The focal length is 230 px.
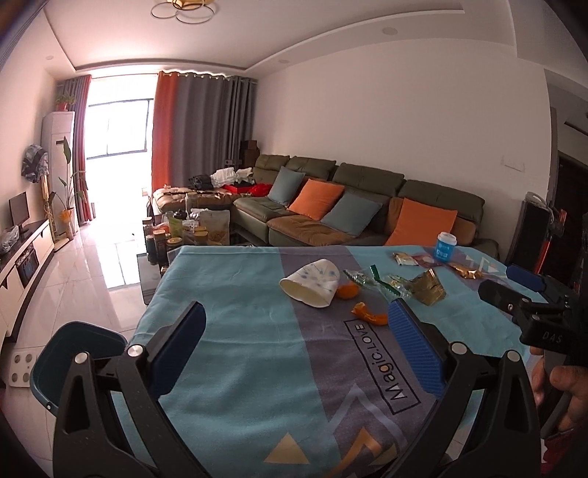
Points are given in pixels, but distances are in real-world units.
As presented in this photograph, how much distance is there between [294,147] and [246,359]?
2.983 meters

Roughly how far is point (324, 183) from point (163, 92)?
114.67 inches

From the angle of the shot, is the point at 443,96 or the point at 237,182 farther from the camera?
the point at 237,182

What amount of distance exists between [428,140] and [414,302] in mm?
1769

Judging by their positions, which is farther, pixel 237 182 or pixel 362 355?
pixel 237 182

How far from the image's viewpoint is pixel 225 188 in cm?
277.3

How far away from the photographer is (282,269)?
0.427 metres

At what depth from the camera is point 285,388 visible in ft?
0.636

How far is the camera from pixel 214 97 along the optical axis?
3.027 m

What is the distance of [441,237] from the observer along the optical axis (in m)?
0.523

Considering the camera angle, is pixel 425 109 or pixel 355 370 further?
pixel 425 109

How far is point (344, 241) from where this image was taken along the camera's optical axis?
1507mm

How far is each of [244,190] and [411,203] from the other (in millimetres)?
1900

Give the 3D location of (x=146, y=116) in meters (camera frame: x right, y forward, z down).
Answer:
(-2.385, 2.615, -1.946)

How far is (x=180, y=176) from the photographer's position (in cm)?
319.4

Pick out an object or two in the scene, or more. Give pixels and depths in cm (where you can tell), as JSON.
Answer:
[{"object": "tipped paper cup", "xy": [312, 283], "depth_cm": 34.1}, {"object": "teal bin", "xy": [54, 364]}, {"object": "gold wrapper", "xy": [428, 290], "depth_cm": 33.3}]

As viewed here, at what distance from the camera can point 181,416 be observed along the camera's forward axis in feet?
0.451

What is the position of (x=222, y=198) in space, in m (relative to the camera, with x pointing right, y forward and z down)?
(-0.797, 2.318, -0.429)
